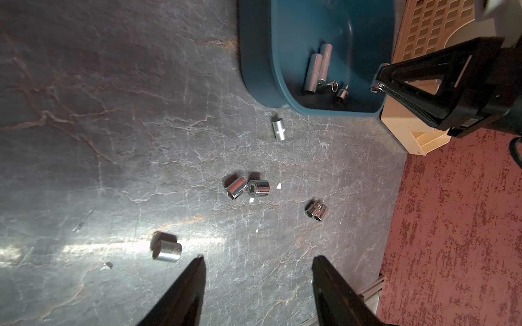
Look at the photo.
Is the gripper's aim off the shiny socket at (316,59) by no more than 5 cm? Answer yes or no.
No

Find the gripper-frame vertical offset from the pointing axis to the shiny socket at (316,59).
Up 0.092 m

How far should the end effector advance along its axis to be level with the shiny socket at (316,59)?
0.212 m

